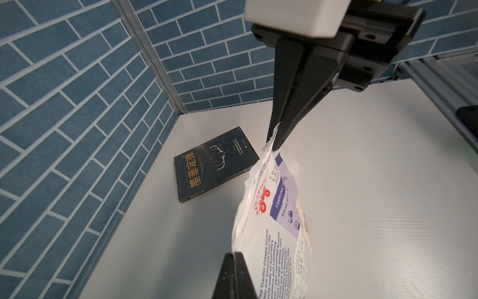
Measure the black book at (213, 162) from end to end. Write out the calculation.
True size ≈ 20.5 cm
Opposite edges: (176, 180), (251, 145)
Apparent size = √((251 - 176)² + (180 - 145)²) = 83 px
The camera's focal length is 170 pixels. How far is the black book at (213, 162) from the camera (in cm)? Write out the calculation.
Depth = focal length · true size / apparent size = 170 · 20.5 / 83 = 42.0 cm
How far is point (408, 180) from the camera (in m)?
0.288
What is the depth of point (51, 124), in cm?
30.7
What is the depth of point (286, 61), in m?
0.125
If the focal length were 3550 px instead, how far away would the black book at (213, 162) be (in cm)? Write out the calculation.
Depth = focal length · true size / apparent size = 3550 · 20.5 / 83 = 876.8 cm
